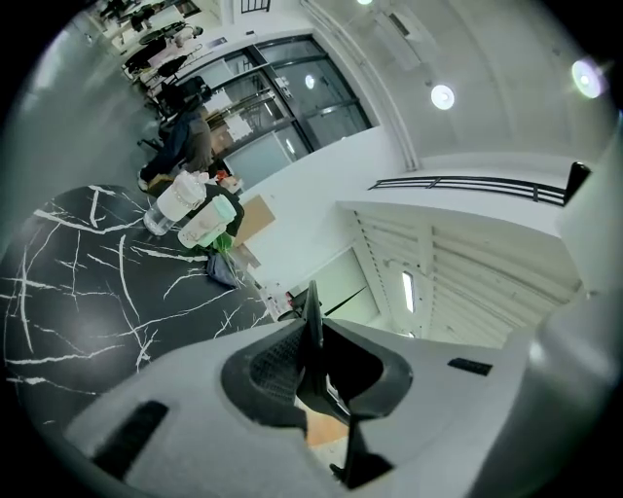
Q: What depth does the camera see the surface at 301,234 at in metres?
A: 3.21
Q: Measure the surface at 348,138 to the surface at 301,234, straight line. Give it in metres.
A: 2.50
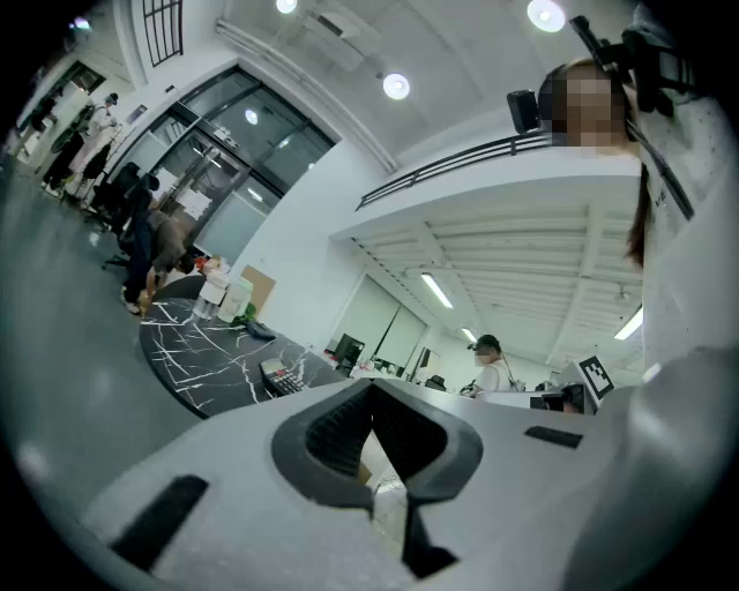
Q: What depth does the camera see the surface at 325,314 at in metres?
A: 3.62
Q: Measure the surface at 455,327 to the surface at 430,330, straight line. Give it in metres.
A: 0.88
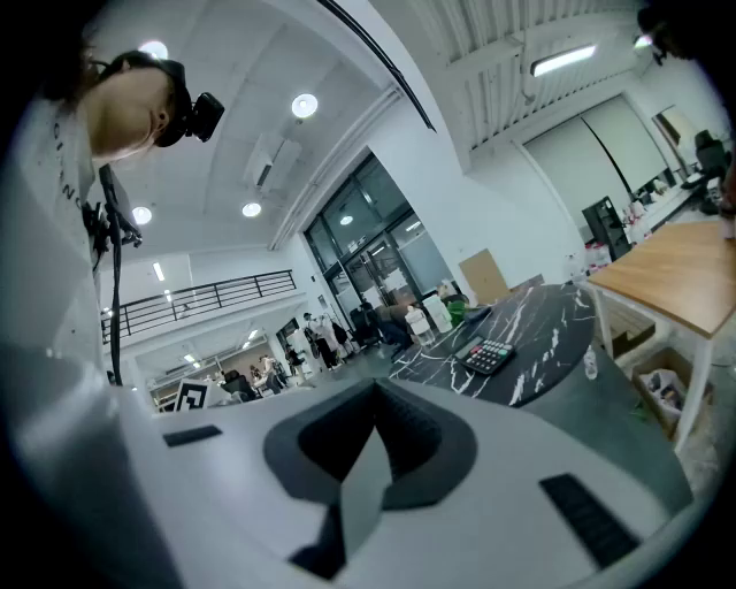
Q: What depth does the camera see the surface at 498,253 at in metres?
A: 2.61
Q: Measure the surface at 297,230 to the surface at 439,197, straight line. Give it in metres.
A: 4.42
